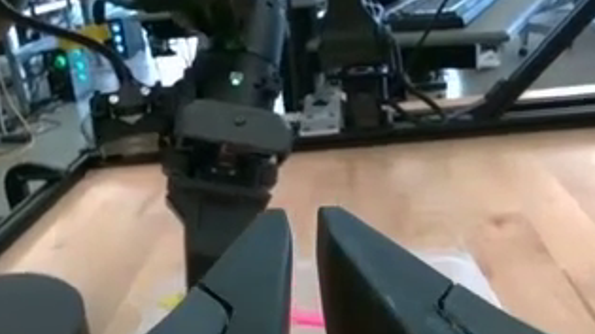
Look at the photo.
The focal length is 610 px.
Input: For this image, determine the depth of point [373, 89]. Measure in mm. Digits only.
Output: 740
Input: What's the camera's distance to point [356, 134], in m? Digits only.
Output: 0.734
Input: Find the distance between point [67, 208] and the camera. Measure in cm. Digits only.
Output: 66.3
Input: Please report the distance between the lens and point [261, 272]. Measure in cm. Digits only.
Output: 7.9
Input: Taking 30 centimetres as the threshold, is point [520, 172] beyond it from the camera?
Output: yes
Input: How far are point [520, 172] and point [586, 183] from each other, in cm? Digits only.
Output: 6.0
